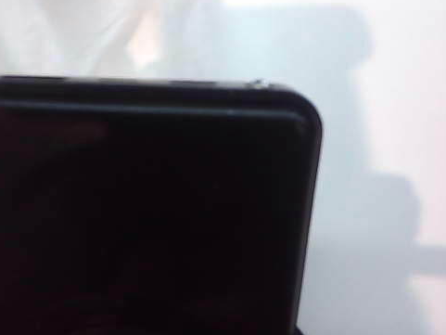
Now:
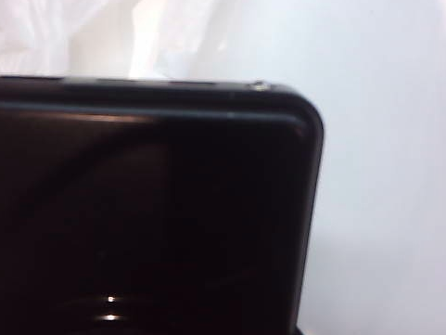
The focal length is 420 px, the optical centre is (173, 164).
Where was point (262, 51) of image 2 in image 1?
hidden
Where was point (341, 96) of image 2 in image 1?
hidden
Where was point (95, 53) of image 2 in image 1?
hidden
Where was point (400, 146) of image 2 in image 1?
hidden
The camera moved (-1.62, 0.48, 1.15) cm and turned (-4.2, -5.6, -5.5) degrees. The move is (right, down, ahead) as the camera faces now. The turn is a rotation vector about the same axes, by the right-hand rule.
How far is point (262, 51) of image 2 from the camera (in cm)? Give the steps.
Match in image 1: hidden, so can't triangulate
Estimated depth ≈ 18.5 cm
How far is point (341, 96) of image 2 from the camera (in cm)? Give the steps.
Match in image 1: hidden, so can't triangulate
Estimated depth ≈ 17.8 cm
